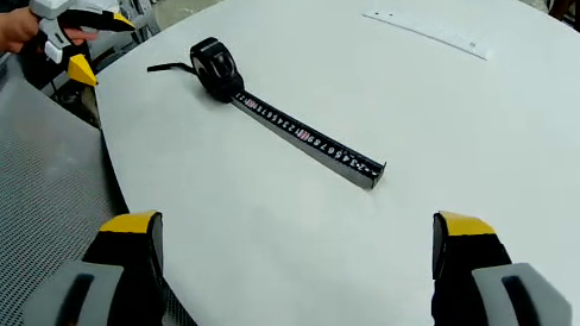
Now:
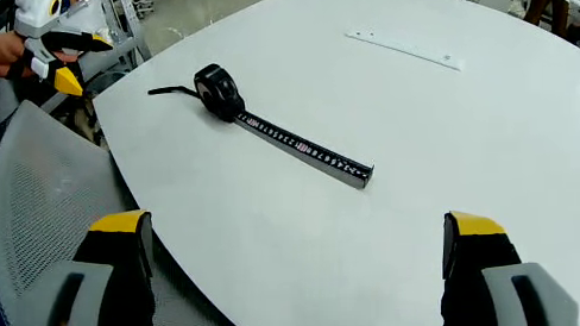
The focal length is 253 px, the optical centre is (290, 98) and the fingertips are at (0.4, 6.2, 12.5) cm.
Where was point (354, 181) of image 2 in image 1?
[362, 180]
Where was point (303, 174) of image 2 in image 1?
[304, 166]
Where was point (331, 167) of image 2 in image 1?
[335, 161]
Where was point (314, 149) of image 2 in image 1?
[317, 138]
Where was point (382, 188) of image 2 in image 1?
[393, 187]
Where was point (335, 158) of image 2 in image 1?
[341, 151]
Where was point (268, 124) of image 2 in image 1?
[266, 106]
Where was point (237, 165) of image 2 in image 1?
[229, 152]
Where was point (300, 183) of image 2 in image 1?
[300, 176]
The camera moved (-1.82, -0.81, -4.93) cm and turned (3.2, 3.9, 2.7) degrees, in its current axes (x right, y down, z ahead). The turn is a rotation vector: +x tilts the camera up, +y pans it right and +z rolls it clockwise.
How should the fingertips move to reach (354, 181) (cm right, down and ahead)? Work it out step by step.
Match in image 1: (362, 180)
Lens distortion: too large to triangulate
Estimated depth ≈ 29.6 cm
Right of the camera ≈ 8.0 cm
Down from the camera ≈ 10.4 cm
From the fingertips = (right, down, depth) - fingertips = (8.0, 10.4, 29.6) - (0.4, 6.2, 12.5) = (7.6, 4.2, 17.1) cm
Is that point where the fingertips would close? no
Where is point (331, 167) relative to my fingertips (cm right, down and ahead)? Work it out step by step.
Match in image 1: (335, 161)
Lens distortion: small
Corrected for the turn = (335, 161) rotated by (-3.2, -3.9, -2.7) degrees = (321, 174)
Parallax in x = 321 - 331 = -10 px
Pixels from centre = 321 - 290 = 31 px
Depth = (focal length * move right - pixels from centre * move ahead) / parallax = (253 * (-1.82) - 31 * (-4.93)) / (-10) = (-460.46 - (-152.83)) / (-10) = -307.63 / (-10) = 30.8 cm
Right of the camera ≈ 5.1 cm
Down from the camera ≈ 8.7 cm
From the fingertips = (right, down, depth) - fingertips = (5.1, 8.7, 30.8) - (0.4, 6.2, 12.5) = (4.7, 2.5, 18.3) cm
Is that point where the fingertips would close? no
